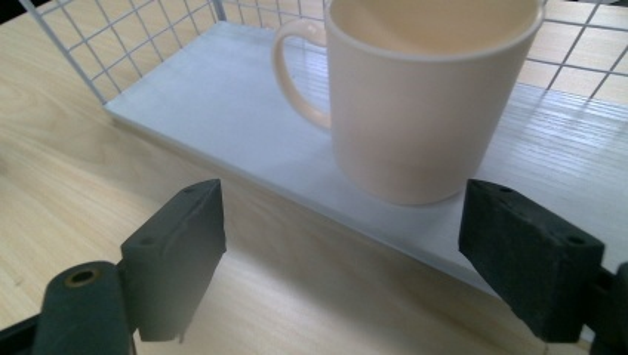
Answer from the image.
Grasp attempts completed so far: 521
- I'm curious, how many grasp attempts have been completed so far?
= So far, 521 grasp attempts have been completed.
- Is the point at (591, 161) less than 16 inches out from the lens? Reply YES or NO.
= YES
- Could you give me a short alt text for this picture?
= A pale mug sits on a white shelf with wire mesh sides, in front of an open dark gripper.
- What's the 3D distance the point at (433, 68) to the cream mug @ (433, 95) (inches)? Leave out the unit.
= 0.5
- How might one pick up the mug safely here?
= Close the jaws gently around its body, keep it upright and avoid knocking the handle.
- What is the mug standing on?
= A white shelf
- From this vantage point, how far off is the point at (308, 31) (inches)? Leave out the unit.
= 6.0
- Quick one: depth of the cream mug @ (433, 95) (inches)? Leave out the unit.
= 4.7
